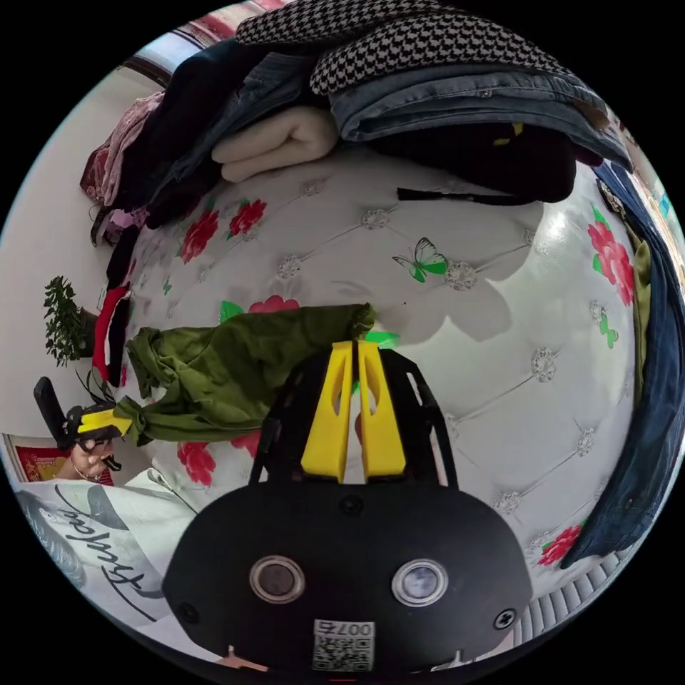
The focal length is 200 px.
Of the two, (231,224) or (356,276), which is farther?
(231,224)

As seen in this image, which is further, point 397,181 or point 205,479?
point 205,479

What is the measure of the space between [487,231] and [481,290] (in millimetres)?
62

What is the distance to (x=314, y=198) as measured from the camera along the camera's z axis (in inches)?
7.60

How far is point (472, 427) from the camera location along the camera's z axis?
124 mm

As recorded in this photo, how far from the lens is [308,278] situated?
18.1 centimetres

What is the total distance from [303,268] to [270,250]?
5.8 centimetres

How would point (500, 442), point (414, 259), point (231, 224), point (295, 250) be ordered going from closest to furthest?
point (500, 442) → point (414, 259) → point (295, 250) → point (231, 224)

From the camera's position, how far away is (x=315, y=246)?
0.601 ft

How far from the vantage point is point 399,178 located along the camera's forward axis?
0.532 feet

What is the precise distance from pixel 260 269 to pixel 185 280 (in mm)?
180

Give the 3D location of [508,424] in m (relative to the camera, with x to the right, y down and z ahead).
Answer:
(0.122, 0.053, 0.115)

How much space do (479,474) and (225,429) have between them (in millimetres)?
245

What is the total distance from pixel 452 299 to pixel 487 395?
76mm

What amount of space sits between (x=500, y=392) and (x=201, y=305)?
1.135 ft

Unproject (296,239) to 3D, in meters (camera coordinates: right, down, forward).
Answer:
(-0.050, -0.120, 0.192)

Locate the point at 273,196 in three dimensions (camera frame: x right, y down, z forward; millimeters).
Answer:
(-95, -212, 217)

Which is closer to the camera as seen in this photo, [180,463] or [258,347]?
[258,347]

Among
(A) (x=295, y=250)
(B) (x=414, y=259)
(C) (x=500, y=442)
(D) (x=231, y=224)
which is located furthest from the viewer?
(D) (x=231, y=224)

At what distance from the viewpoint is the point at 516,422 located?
113mm

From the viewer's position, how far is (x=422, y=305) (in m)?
0.146

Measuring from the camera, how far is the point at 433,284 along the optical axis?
0.473 feet

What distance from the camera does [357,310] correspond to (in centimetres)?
15.6
